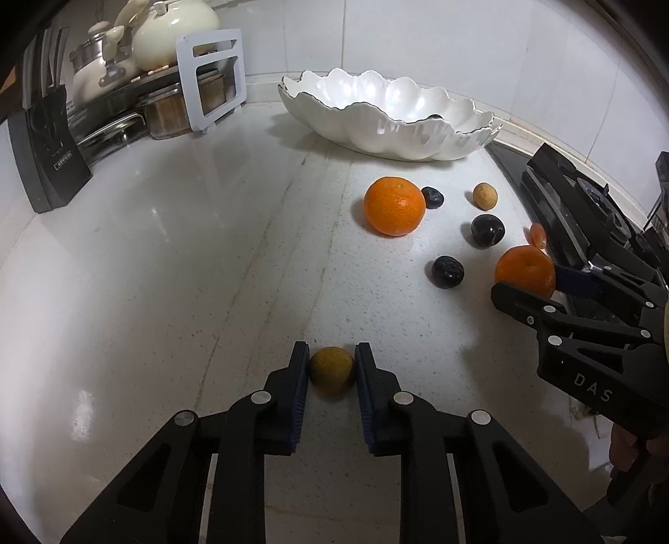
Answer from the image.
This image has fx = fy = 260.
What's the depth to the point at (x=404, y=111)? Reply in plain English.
34.3 cm.
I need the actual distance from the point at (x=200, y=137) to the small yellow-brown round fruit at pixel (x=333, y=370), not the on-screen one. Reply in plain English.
About 38.3 cm, straight-line.
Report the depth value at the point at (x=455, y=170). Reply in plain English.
Roughly 25.8 cm.
